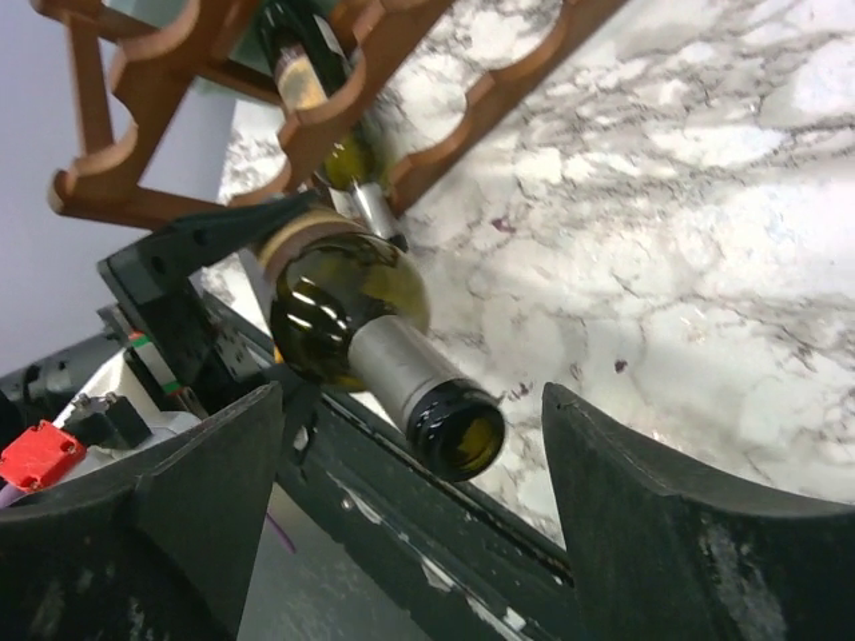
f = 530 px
Operator: how far left-right is the bottle at pixel [349, 310] relative to the hand
No need to be exact. Say it as you would aloud.
Robot: Left by one inch.
Operator: Forward gap along the gripper's pointing direction between gripper tips and the bottle at pixel [349, 310]? No need to be exact. Say it as you would aloud.
Robot: Two inches.
